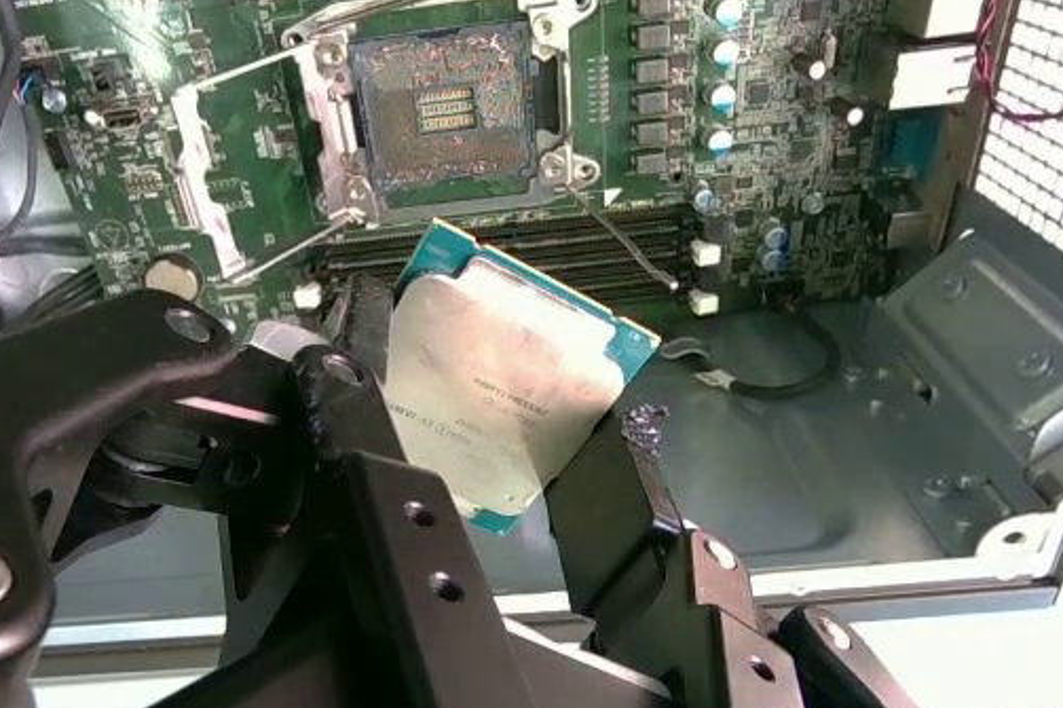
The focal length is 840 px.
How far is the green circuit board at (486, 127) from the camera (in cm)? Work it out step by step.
Real span ≈ 29.5 cm
Edge pixels: (47, 127), (892, 127)
Span in the image = 892 - 47 = 845 px
Distance = focal length × real span / span in the image = 840 × 29.5 / 845 = 29.3 cm
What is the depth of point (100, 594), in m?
0.24
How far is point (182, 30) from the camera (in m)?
0.28
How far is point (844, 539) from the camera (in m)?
0.23
